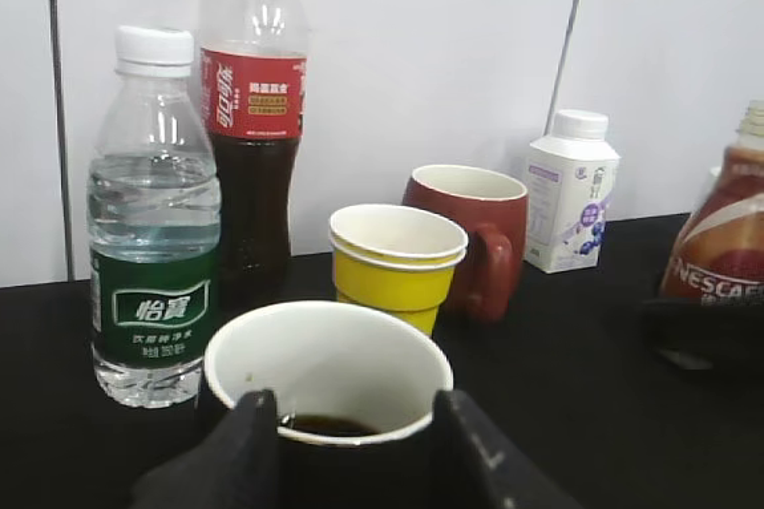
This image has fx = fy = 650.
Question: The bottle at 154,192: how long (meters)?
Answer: 0.170

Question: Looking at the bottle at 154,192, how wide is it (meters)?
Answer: 0.056

